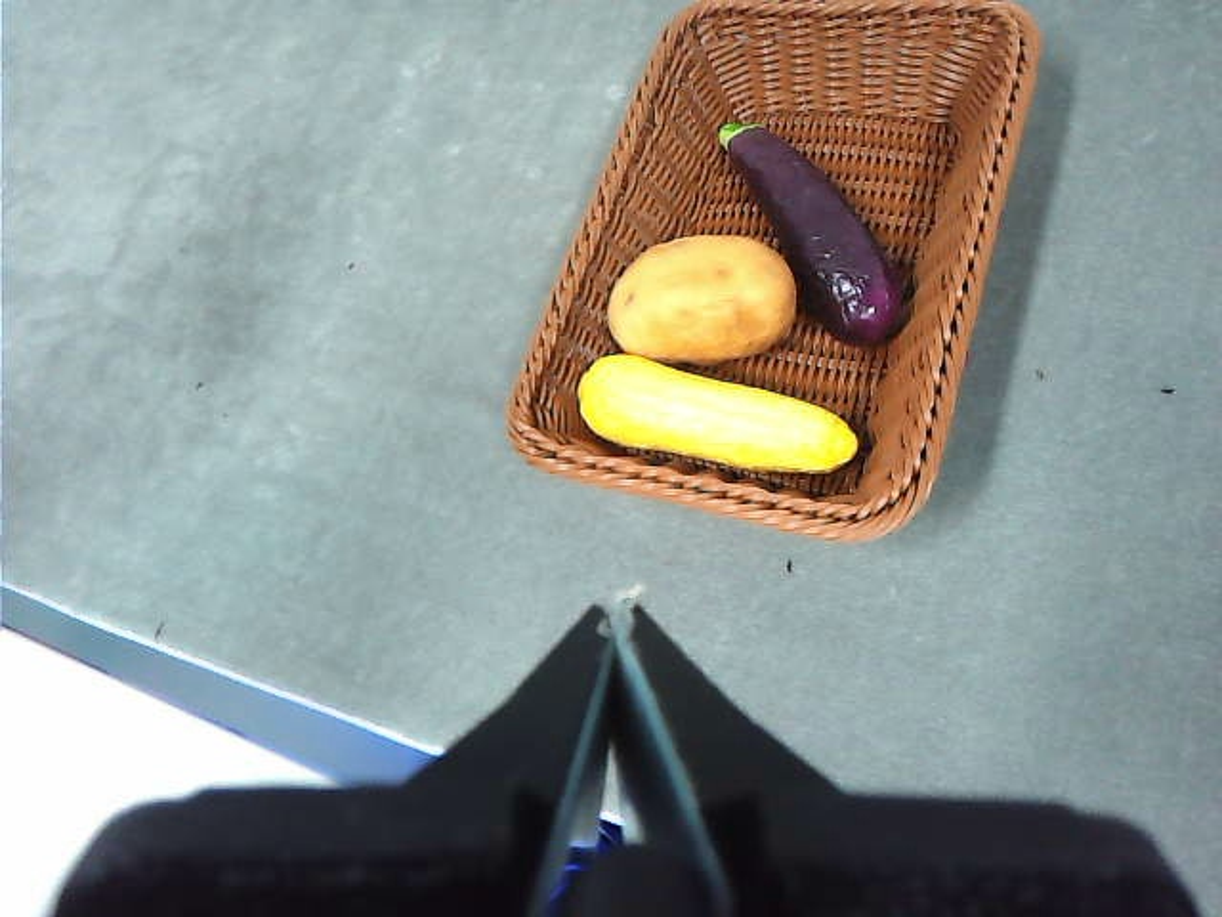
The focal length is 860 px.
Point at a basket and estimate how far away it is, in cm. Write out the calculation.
Pixel: (573, 362)
Opposite edges: (595, 191), (983, 288)
Apparent size = sqrt((983 - 595)^2 + (288 - 191)^2) = 400 px
Physical size: about 19.3 cm
Distance = focal length * physical size / apparent size = 860 * 19.3 / 400 = 41.5 cm
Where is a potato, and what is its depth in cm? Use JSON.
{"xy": [703, 298], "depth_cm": 39.2}
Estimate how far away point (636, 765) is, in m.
0.11
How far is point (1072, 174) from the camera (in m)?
0.44
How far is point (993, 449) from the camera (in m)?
0.40
